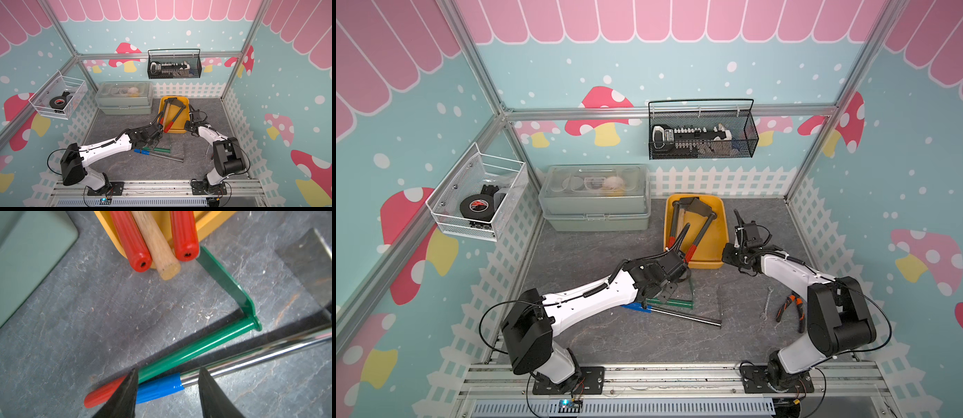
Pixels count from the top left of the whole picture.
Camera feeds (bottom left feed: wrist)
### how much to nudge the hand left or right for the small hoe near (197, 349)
right 1.9 in

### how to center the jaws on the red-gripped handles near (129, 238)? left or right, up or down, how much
left 1.7 in and up 3.9 in

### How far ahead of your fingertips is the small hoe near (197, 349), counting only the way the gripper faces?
3.0 in

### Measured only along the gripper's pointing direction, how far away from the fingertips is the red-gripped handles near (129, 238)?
3.5 in

